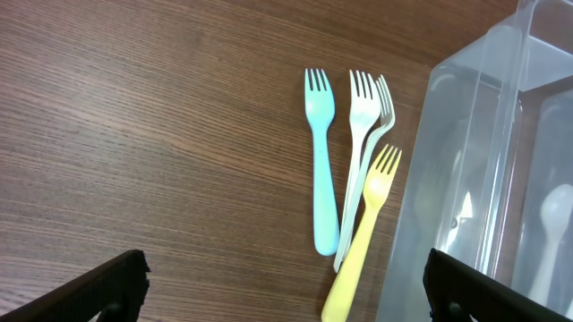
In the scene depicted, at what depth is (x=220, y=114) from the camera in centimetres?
23.4

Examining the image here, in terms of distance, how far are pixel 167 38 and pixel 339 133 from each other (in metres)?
0.16

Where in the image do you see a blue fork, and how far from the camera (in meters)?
(320, 170), 0.244 meters

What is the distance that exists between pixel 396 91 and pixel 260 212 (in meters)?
0.17

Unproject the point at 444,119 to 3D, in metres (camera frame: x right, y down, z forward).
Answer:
(0.153, -0.041, 0.282)

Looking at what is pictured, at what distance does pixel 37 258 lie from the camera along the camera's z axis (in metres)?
0.20

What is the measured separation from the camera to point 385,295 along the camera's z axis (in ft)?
0.83

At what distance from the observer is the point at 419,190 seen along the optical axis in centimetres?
26.9

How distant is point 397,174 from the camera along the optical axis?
0.871ft

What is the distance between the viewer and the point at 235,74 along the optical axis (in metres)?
0.24

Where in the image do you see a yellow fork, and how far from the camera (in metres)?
[363, 241], 0.246 metres

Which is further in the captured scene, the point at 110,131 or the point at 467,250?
the point at 467,250

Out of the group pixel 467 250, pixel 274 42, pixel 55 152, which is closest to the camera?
pixel 55 152

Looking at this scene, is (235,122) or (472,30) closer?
(235,122)

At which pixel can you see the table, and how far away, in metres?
(134,106), 0.221 metres

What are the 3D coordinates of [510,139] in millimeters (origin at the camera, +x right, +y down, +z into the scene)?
(230, -23, 296)

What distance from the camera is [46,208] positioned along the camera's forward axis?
202mm

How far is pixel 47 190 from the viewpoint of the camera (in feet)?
0.67

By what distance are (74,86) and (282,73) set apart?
0.16m

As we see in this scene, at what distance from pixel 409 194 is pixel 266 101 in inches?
6.09
